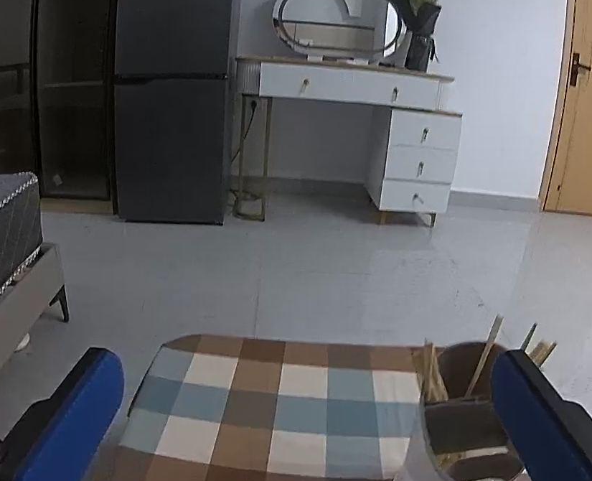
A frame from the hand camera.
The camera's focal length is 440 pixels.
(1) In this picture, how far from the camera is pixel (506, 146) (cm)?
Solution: 236.9 cm
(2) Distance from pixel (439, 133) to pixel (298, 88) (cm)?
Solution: 65.4 cm
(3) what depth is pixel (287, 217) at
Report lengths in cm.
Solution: 208.1 cm
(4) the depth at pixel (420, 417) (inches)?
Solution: 13.2 in
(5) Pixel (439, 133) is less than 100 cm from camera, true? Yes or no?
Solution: No
